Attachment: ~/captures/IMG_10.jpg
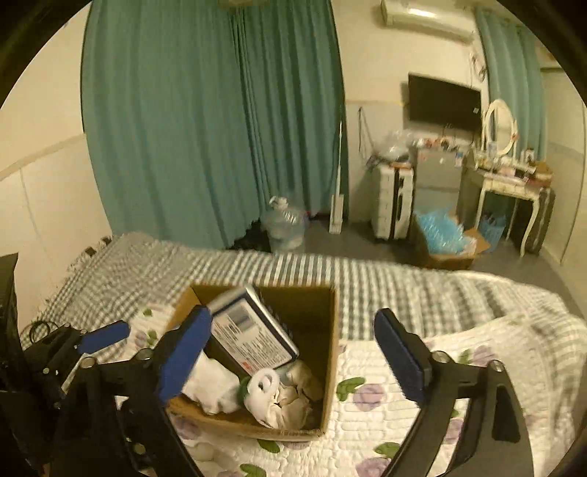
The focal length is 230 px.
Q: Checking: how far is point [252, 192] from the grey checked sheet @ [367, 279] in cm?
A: 188 cm.
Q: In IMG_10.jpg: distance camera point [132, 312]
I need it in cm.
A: 41 cm.
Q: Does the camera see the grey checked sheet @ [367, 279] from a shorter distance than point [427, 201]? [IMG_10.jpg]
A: Yes.
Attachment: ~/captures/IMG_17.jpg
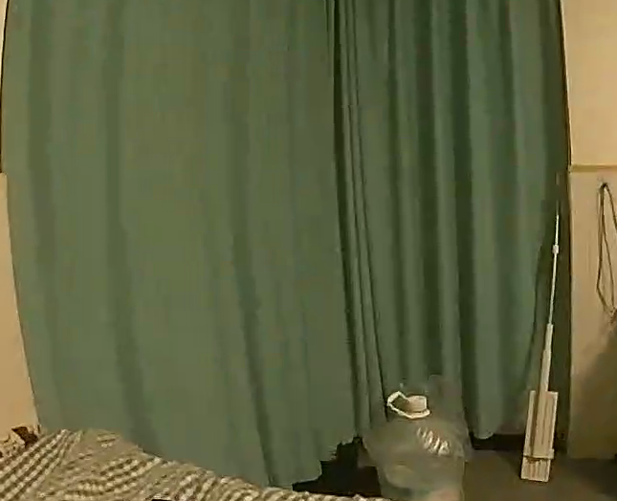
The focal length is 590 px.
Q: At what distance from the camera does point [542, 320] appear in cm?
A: 213 cm.
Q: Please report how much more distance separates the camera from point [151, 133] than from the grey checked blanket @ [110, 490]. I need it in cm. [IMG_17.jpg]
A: 67 cm.
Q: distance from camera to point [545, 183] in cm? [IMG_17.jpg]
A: 213 cm.
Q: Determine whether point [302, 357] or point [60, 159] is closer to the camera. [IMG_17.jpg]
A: Point [60, 159].
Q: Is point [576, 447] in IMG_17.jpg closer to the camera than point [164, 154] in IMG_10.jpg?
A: No.
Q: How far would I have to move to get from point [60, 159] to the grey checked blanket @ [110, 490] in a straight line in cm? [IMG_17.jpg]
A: 70 cm.
